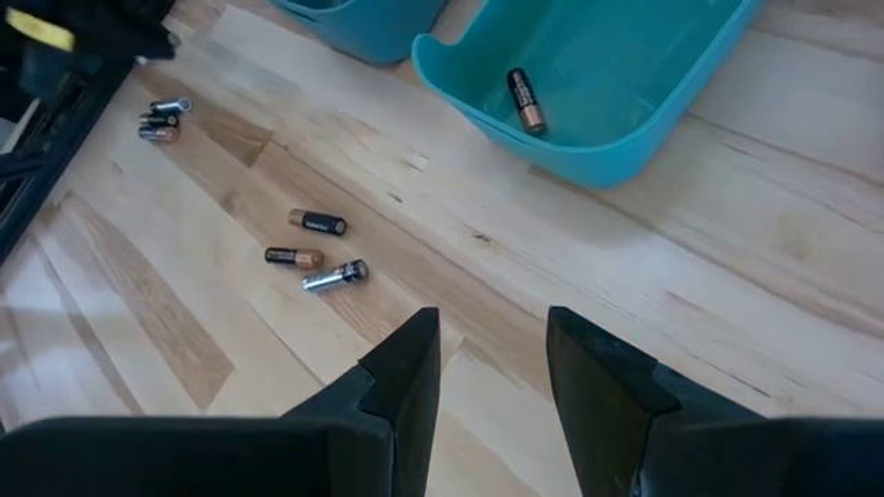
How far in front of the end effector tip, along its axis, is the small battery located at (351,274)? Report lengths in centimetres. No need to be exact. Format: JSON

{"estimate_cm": 20}

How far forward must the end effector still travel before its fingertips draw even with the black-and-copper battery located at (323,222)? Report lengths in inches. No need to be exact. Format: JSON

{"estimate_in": 9}

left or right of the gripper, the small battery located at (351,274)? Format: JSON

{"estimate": "left"}

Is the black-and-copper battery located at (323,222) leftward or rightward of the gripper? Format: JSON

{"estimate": "left"}

